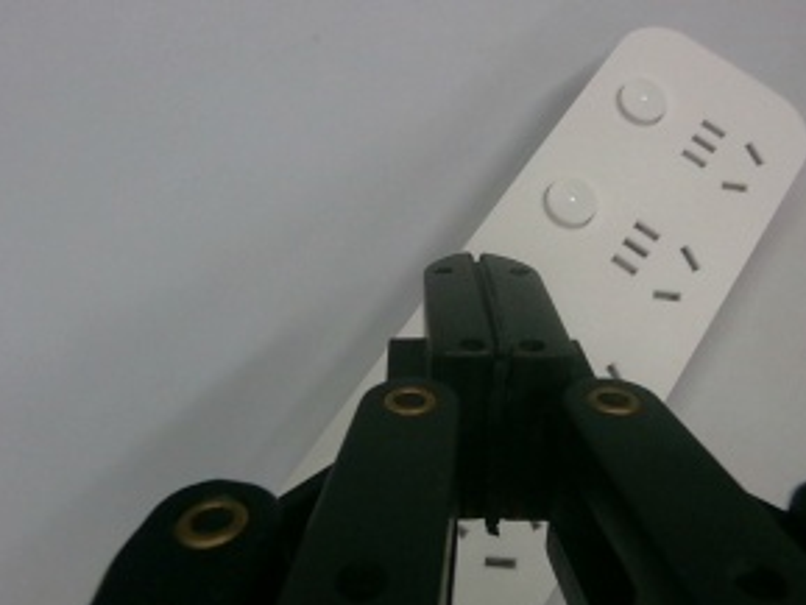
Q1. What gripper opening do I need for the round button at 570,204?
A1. 15 millimetres

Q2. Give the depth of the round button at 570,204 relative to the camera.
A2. 172 millimetres

